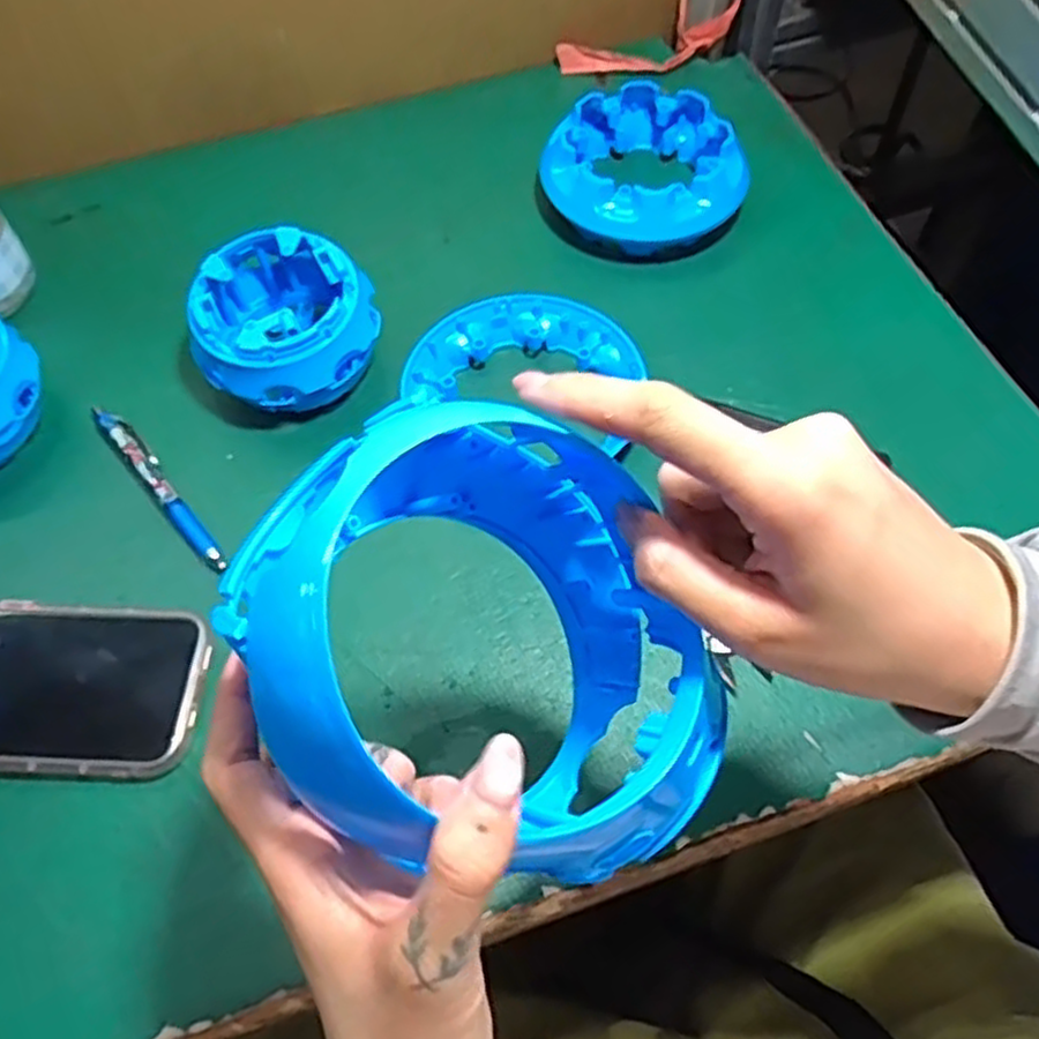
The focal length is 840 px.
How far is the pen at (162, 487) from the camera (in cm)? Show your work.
Opposite edges: (98, 408), (225, 571)
Real size across the view ≈ 11.6 cm
Apparent size = sqrt((225 - 98)^2 + (571 - 408)^2) = 207 px
Distance from the camera = focal length * real size / apparent size = 840 * 11.6 / 207 = 47.1 cm
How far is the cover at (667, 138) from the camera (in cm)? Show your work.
Opposite edges: (537, 172), (749, 171)
Real size across the view ≈ 14.2 cm
Apparent size = sqrt((749 - 537)^2 + (172 - 171)^2) = 212 px
Distance from the camera = focal length * real size / apparent size = 840 * 14.2 / 212 = 56.3 cm
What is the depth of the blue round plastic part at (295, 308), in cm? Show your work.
Opposite edges: (186, 316), (381, 317)
Real size across the view ≈ 11.4 cm
Apparent size = sqrt((381 - 186)^2 + (317 - 316)^2) = 195 px
Distance from the camera = focal length * real size / apparent size = 840 * 11.4 / 195 = 49.1 cm
